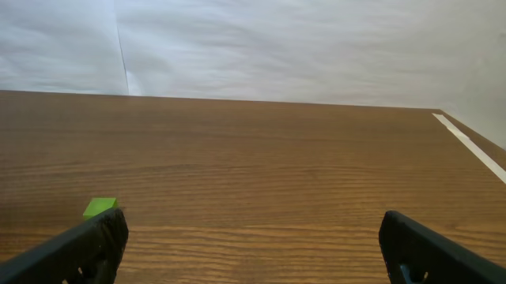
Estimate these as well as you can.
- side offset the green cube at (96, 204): 185 mm to the left
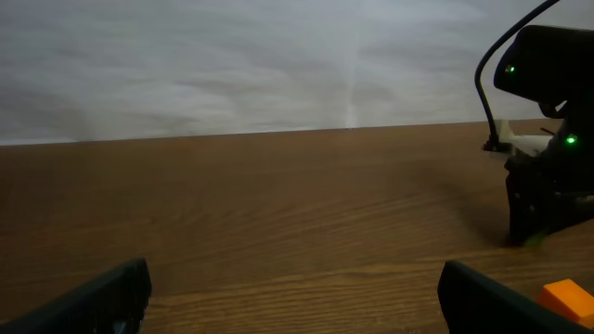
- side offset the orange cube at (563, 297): 188 mm to the right
